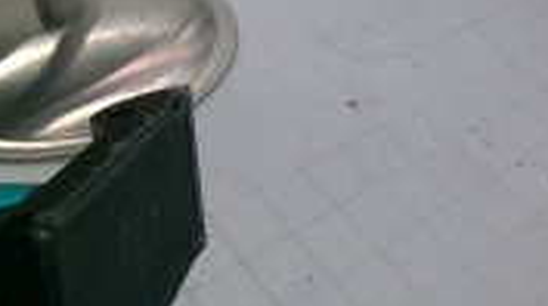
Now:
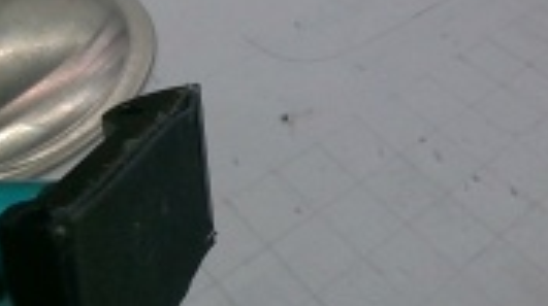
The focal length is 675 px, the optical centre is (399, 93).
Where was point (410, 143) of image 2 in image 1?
[462, 132]
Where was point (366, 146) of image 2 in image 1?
[423, 131]
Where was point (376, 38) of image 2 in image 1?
[432, 42]
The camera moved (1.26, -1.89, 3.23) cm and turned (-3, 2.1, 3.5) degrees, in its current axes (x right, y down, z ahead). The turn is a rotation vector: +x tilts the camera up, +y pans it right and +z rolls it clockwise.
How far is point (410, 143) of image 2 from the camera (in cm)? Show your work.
In image 1: (462, 132)
Lens distortion: small
Corrected for the turn = (462, 132) rotated by (3, -2.1, -3.5) degrees = (438, 93)
Shift in y = 93 − 143 = -50 px
Pixels from centre = 93 − 93 = 0 px
Depth = (focal length × move down − pixels from centre × move ahead) ÷ shift = (675 × (-1.89) − 0 × 3.23) ÷ (-50) = (-1275.75 − 0) ÷ (-50) = -1275.75 ÷ (-50) = 25.5 cm
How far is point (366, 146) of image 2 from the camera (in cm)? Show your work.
In image 1: (423, 131)
Lens distortion: small
Corrected for the turn = (423, 131) rotated by (3, -2.1, -3.5) degrees = (399, 95)
Shift in y = 95 − 146 = -51 px
Pixels from centre = 95 − 93 = 2 px
Depth = (focal length × move down − pixels from centre × move ahead) ÷ shift = (675 × (-1.89) − 2 × 3.23) ÷ (-51) = (-1275.75 − 6.46) ÷ (-51) = -1282.21 ÷ (-51) = 25.1 cm
